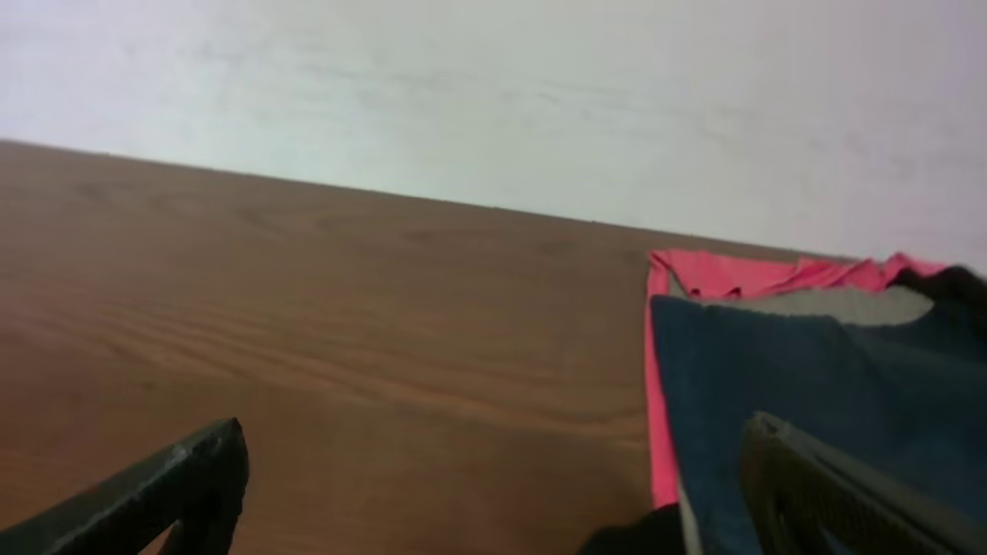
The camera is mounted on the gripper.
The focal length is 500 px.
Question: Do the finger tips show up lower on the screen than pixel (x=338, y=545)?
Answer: No

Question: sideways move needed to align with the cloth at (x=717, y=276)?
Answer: Right: 21.4 cm

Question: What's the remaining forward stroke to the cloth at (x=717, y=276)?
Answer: ~35.9 cm

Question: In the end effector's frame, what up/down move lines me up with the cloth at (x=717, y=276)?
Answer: Down: 12.6 cm

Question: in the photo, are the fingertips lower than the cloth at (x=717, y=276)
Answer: Yes

